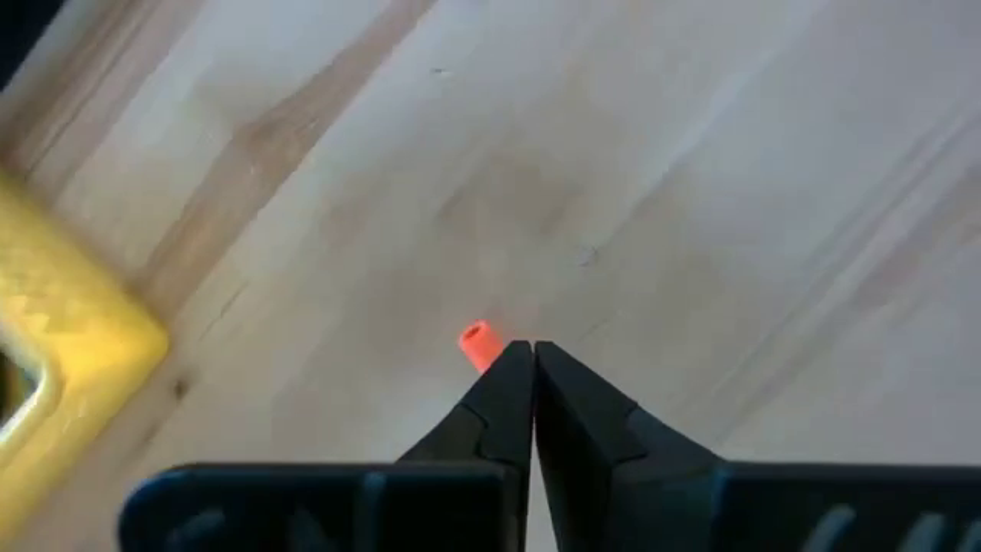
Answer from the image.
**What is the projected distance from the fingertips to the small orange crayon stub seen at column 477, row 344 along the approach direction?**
4.1 cm

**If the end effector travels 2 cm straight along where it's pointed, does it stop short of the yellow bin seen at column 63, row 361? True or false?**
true

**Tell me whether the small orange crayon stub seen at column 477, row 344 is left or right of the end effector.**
left

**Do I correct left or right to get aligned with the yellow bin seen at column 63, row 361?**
left

